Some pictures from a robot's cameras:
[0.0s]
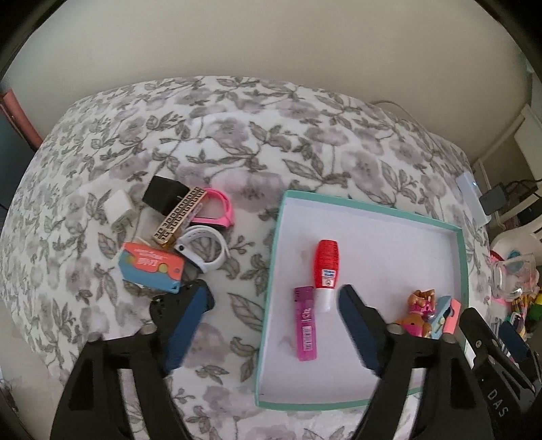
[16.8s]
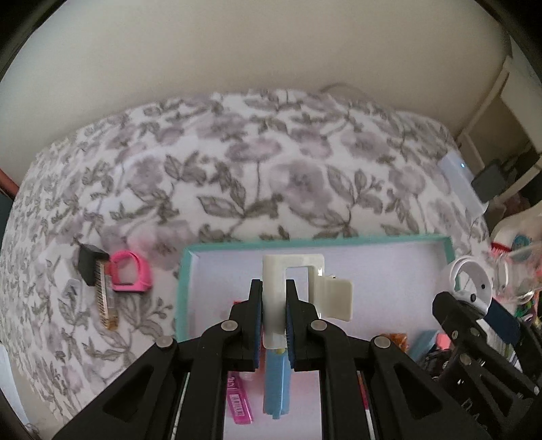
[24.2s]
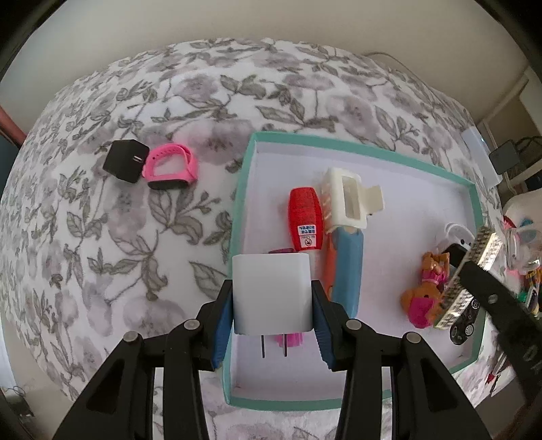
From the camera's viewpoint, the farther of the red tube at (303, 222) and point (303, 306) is the red tube at (303, 222).
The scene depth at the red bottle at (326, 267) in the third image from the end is 20.4 cm.
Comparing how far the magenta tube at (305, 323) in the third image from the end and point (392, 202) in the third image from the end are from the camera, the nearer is the magenta tube at (305, 323) in the third image from the end.
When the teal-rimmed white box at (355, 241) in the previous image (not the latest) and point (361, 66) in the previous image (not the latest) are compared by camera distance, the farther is point (361, 66) in the previous image (not the latest).
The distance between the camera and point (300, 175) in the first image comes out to 26.5 cm.
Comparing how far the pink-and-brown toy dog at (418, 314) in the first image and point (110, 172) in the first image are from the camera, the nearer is the pink-and-brown toy dog at (418, 314) in the first image.
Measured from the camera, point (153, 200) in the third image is 18.5 cm away.
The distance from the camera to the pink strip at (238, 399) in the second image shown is 14.3 cm.
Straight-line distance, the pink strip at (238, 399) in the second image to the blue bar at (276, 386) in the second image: 5.2 cm.
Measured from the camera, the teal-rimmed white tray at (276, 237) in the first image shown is 20.5 cm away.
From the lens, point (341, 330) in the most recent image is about 7.5 cm away.
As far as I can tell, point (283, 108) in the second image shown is 28.2 cm from the camera.
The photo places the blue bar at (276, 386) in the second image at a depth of 12.6 cm.
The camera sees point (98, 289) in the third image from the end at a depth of 19.9 cm.
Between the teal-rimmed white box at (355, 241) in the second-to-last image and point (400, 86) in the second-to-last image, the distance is 35.5 cm.
